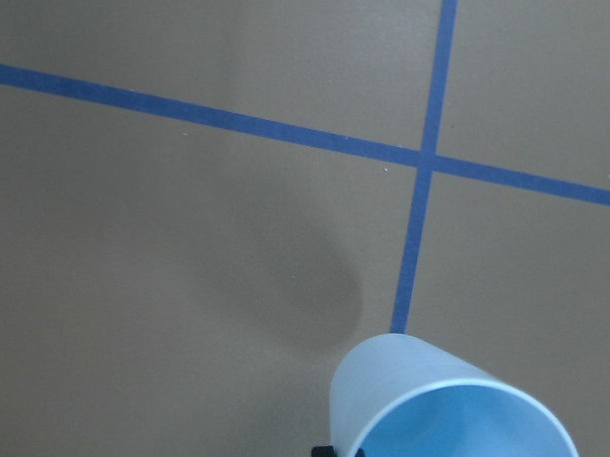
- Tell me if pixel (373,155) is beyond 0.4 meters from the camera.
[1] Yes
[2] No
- 2
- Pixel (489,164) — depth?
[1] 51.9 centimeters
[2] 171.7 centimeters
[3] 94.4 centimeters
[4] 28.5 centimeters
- 4
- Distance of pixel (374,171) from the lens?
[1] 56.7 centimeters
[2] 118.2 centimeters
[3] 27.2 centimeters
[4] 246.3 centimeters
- 3
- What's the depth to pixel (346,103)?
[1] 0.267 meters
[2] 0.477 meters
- 1
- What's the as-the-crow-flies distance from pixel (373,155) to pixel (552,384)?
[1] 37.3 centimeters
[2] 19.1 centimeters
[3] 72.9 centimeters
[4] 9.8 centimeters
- 2
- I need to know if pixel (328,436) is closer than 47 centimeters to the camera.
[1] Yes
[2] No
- 1
